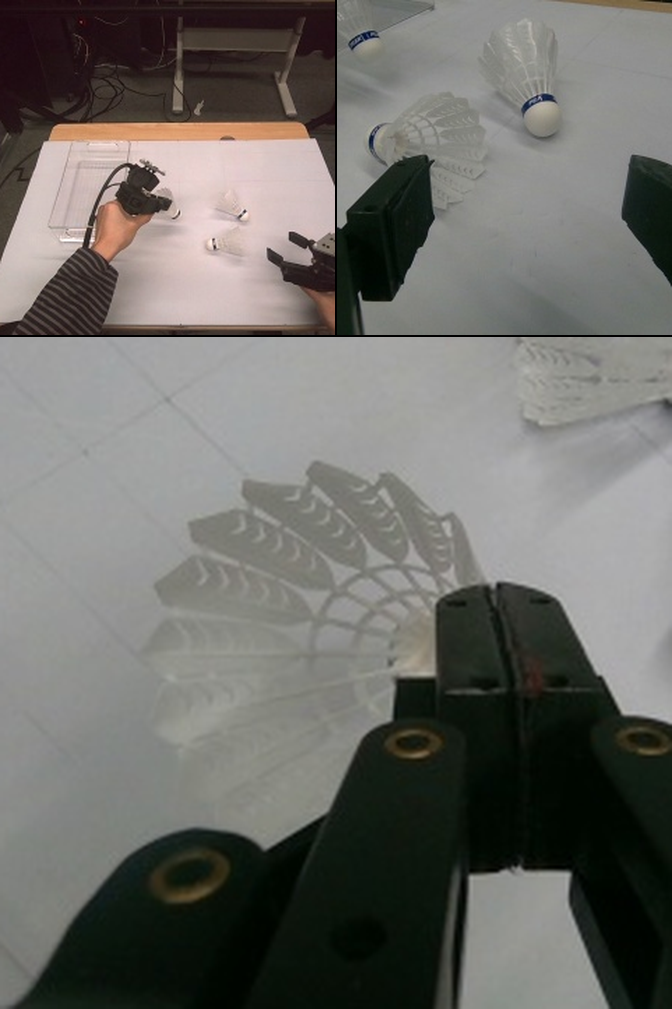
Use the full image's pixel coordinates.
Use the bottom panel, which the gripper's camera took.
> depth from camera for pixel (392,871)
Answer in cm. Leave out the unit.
6.1
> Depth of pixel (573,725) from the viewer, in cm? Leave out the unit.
8.7
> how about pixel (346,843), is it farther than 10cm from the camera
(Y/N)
N.
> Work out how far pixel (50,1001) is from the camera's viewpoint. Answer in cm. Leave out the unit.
5.3
